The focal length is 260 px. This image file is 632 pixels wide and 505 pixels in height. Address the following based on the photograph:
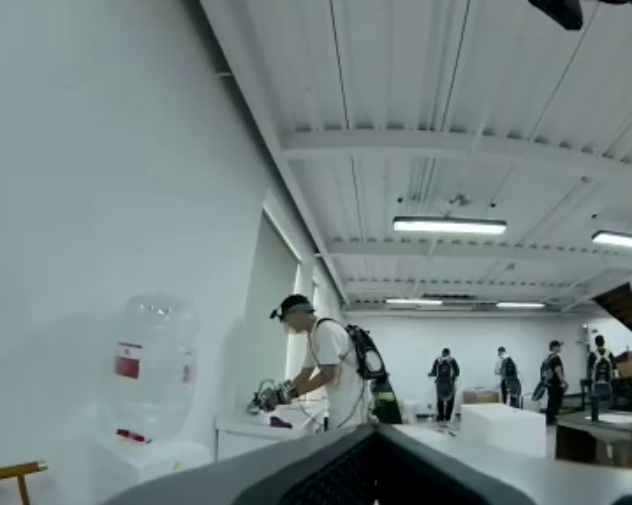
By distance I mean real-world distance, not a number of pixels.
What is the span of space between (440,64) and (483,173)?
3.946 ft

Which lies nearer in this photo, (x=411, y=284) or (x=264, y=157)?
(x=264, y=157)

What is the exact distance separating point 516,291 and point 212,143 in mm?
5005

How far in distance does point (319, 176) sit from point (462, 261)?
268.4 cm

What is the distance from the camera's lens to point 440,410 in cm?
406.5

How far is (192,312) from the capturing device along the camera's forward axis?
93.8cm

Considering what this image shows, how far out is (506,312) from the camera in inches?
159.31

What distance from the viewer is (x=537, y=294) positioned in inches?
146.44

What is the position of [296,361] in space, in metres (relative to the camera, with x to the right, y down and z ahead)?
(-0.297, 1.479, 3.465)

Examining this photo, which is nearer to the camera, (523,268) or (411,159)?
(411,159)

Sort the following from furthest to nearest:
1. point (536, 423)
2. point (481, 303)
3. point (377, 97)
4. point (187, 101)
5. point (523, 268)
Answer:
point (481, 303) → point (523, 268) → point (536, 423) → point (377, 97) → point (187, 101)

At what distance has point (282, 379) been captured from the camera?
295.0cm

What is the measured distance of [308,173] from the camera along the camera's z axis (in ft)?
8.78

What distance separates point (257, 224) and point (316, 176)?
34.19 inches

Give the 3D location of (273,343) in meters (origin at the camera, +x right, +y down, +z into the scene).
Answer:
(-0.473, 0.970, 2.768)

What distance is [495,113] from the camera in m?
1.65

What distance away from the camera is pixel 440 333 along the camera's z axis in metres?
4.31

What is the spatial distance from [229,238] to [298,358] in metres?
2.35

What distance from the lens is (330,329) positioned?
1687 mm

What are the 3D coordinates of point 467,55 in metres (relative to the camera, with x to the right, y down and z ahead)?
(0.881, -1.294, 1.345)

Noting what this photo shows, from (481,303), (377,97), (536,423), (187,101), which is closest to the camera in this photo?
(187,101)

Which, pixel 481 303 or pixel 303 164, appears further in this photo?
pixel 481 303

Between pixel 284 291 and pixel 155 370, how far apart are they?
2488mm
